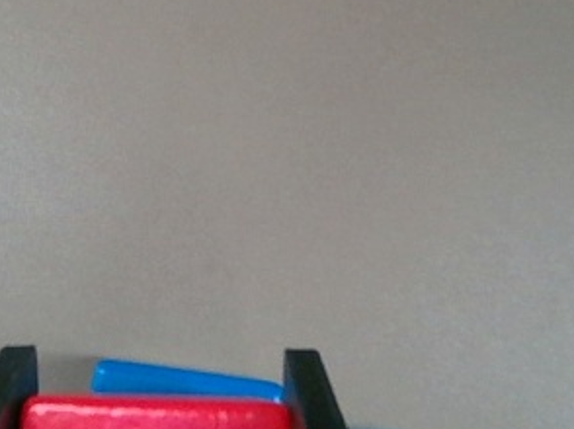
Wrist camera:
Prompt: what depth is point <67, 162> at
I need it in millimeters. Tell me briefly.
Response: Seen from the camera, point <67, 162> lies at a depth of 246 mm.

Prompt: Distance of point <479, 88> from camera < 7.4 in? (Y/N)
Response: N

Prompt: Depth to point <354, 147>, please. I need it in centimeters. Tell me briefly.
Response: The camera sees point <354, 147> at a depth of 26.7 cm.

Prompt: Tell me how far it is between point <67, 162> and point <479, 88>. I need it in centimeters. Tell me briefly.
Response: In the real scene, point <67, 162> and point <479, 88> are separated by 15.0 cm, point to point.

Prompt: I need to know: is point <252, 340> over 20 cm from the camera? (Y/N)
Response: Y

